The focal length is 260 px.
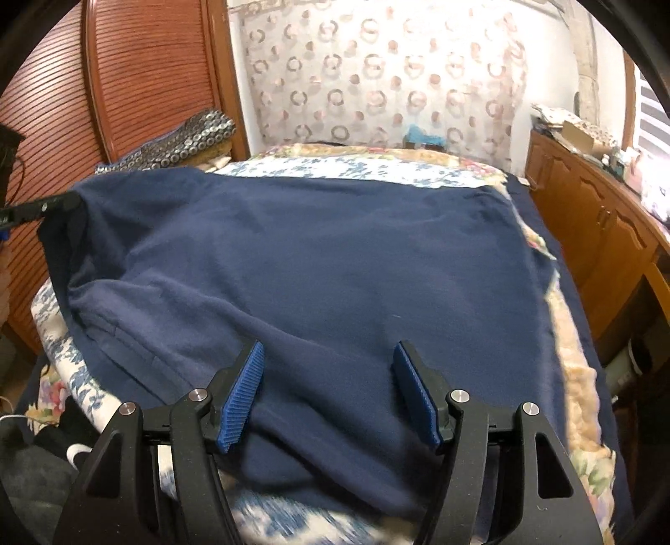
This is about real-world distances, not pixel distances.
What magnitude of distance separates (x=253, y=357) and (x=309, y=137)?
231.6cm

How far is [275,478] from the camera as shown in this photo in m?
0.084

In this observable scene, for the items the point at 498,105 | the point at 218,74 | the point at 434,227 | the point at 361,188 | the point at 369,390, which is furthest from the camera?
the point at 498,105

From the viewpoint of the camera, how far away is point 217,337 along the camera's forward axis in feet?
0.483

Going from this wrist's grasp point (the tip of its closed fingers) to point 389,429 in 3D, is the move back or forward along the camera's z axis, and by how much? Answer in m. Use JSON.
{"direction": "back", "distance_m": 0.032}

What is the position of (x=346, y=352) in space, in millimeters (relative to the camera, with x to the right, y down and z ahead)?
(10, 40, 134)

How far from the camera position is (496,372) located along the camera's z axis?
4.20 inches

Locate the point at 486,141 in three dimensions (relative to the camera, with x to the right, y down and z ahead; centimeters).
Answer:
(123.9, -106.6, 153.2)

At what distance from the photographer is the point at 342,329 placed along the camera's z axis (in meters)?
0.146

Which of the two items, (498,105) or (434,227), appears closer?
(434,227)

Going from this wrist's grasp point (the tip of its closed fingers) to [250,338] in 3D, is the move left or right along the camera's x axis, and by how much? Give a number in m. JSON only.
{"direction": "left", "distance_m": 0.047}

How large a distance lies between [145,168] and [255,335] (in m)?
0.417

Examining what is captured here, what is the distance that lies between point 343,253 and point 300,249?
0.116 ft

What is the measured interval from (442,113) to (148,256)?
2.113m

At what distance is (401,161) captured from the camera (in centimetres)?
38.9

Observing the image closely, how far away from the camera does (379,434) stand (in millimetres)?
96

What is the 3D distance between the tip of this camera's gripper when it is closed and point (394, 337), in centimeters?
3.6

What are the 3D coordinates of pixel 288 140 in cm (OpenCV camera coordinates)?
(-36.8, -126.2, 210.6)

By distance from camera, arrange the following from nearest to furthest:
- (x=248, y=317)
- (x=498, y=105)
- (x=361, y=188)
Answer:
1. (x=248, y=317)
2. (x=361, y=188)
3. (x=498, y=105)

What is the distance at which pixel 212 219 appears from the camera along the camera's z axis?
267 millimetres

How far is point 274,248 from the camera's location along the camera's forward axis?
8.42 inches

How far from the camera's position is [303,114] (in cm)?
189.4

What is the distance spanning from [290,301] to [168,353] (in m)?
0.088

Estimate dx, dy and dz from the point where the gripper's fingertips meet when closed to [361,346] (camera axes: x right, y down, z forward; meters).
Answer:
(0.017, 0.001, 0.007)

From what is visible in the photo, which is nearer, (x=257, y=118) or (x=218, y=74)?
(x=218, y=74)

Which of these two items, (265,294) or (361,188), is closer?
(265,294)

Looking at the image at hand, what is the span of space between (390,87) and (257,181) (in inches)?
74.13
